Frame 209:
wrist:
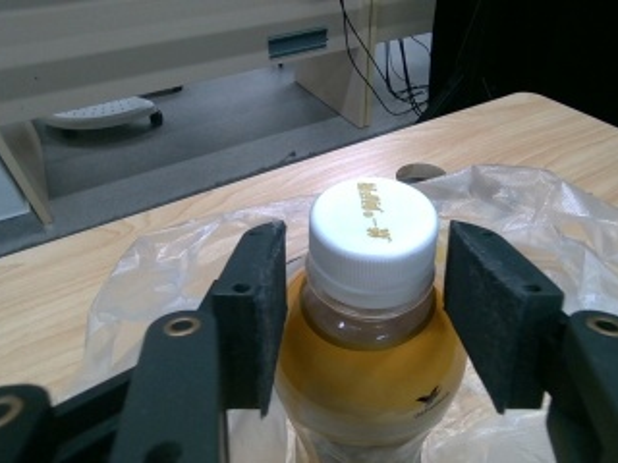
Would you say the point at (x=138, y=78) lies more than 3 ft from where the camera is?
yes
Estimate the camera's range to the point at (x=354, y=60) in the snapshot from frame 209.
5 ft
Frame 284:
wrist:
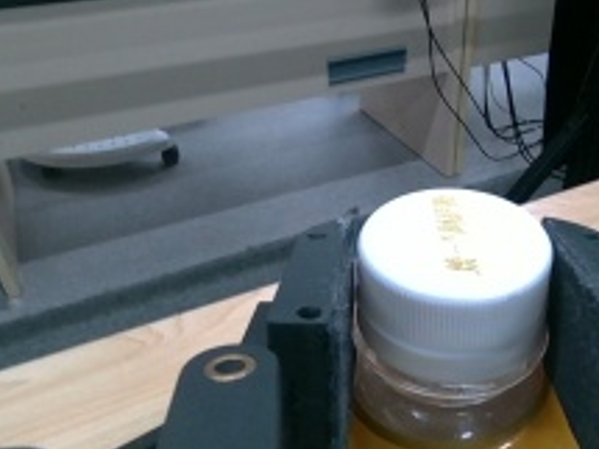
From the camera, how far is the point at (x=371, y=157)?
6 ft
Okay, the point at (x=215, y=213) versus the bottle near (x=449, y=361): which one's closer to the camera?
the bottle near (x=449, y=361)
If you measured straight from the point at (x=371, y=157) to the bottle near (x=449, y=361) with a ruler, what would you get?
6 ft
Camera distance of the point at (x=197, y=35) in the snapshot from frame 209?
4 ft
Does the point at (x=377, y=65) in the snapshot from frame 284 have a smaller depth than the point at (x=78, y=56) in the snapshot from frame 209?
no
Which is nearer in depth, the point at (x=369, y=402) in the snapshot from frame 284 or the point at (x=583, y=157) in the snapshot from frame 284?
the point at (x=369, y=402) in the snapshot from frame 284
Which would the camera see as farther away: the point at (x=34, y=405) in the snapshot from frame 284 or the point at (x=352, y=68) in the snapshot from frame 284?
the point at (x=352, y=68) in the snapshot from frame 284
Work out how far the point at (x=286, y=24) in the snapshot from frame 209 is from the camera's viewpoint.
4 ft
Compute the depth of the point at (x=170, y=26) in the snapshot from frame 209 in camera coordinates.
4 ft
